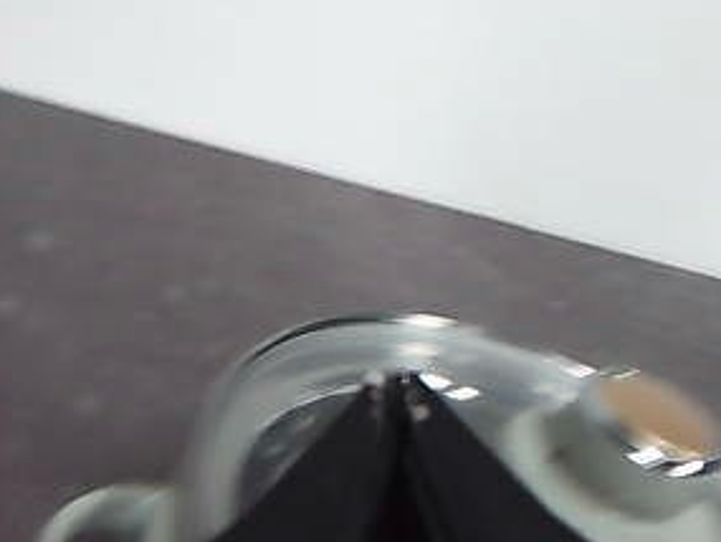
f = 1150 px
In the actual world, the spot at [203, 426] is how far from the spot at [441, 386]? Reply in plain English.
=> Going straight from the spot at [203, 426] to the spot at [441, 386] covers 11.1 centimeters.
In this picture, how far from the camera is the spot at [441, 120]? Reply in plain English.
=> The camera depth at the spot at [441, 120] is 91.0 centimeters.
how much deeper in the frame is the spot at [441, 386] than the spot at [203, 426]
Reply in plain English.
=> Taking the spot at [203, 426] as the reference, the spot at [441, 386] is farther away by 8.0 centimeters.
How far does the spot at [198, 297] lie from the point of view of this shot? Reply in plain English.
=> The spot at [198, 297] is at a depth of 67.3 centimeters.
From the viewpoint of this shot, is the spot at [213, 100] under 40 centimeters away? (yes/no)
=> No.
